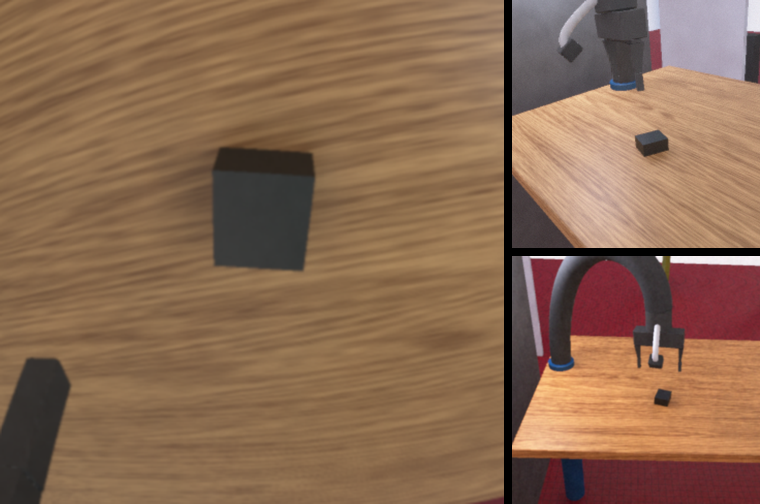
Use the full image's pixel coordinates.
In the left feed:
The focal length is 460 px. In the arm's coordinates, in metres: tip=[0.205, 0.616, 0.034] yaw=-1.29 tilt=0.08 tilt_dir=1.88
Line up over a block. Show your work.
Block: pixel (261, 207)
Going straight down, the gripper lands at: (293, 138)
Gap right in the picture ≈ -0.014 m
Gap up in the picture ≈ -0.023 m
Picture right, in the arm's axes = (cos(yaw), sin(yaw)) = (cos(-1.29), sin(-1.29)) = (0.277, -0.961)
Picture up, in the arm's axes = (-sin(yaw), cos(yaw)) = (0.961, 0.277)
Move = gap right * picture right + gap up * picture up = -0.014 * (0.277, -0.961) + (-0.023) * (0.961, 0.277) = (-0.026, 0.007) m
New position = tip + move = (0.205, 0.616) + (-0.026, 0.007) = (0.179, 0.623) m
Distance to move = sqrt((-0.026)^2 + 0.007^2) = 0.027 m
Lined up already (within 0.02 m)? 0.027 >= 0.02, so no
